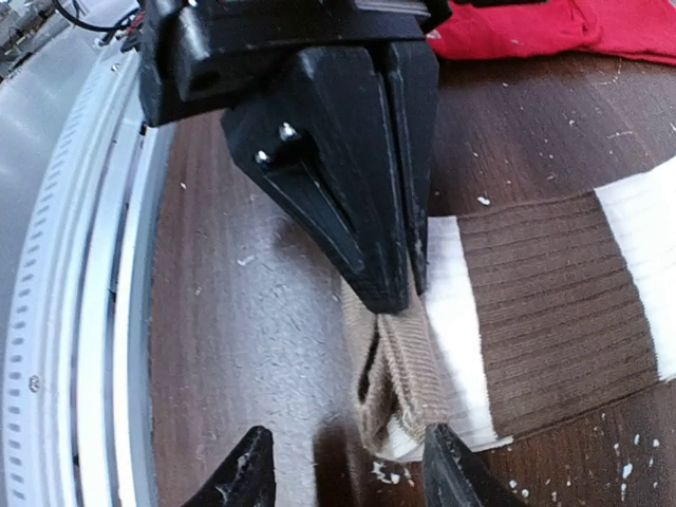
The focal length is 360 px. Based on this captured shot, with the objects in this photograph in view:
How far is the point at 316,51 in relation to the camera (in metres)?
0.072

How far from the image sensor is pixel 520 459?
0.096 metres

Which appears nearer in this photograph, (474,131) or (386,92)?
(386,92)

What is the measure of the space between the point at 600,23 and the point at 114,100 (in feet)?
1.172

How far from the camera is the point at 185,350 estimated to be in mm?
138

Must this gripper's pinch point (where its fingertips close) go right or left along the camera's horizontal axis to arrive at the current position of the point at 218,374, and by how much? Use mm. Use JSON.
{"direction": "left", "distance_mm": 51}

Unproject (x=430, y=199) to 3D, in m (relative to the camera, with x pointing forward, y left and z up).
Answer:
(0.142, -0.035, 0.021)

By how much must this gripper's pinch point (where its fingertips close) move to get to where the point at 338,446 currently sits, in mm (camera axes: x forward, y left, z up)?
(19, 3, -12)

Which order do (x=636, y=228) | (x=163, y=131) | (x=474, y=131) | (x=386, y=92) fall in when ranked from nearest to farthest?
1. (x=386, y=92)
2. (x=636, y=228)
3. (x=474, y=131)
4. (x=163, y=131)

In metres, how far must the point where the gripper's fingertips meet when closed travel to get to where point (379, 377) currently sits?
0.022

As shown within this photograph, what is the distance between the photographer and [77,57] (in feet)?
1.073

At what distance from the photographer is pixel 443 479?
0.248ft

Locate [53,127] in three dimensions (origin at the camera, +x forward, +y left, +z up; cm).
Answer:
(25.8, 28.5, 12.1)

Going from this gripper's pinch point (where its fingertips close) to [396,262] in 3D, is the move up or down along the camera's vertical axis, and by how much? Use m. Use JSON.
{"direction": "up", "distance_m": 0.051}

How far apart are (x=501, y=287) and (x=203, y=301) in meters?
0.120

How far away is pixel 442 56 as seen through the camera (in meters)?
0.162

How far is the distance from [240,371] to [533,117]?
0.173 m

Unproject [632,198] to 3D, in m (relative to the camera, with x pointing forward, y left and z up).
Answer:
(0.119, -0.125, 0.023)

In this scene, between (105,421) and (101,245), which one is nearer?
(105,421)

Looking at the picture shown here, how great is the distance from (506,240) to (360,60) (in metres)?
0.087

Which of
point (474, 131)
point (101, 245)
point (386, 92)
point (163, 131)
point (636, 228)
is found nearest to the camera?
point (386, 92)

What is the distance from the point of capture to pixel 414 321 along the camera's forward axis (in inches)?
4.39

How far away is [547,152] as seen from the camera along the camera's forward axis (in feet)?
0.456

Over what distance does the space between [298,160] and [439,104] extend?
0.088 metres

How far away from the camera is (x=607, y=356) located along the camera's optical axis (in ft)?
0.332

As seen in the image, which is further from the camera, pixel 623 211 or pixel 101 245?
pixel 101 245

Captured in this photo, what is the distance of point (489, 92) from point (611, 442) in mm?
164
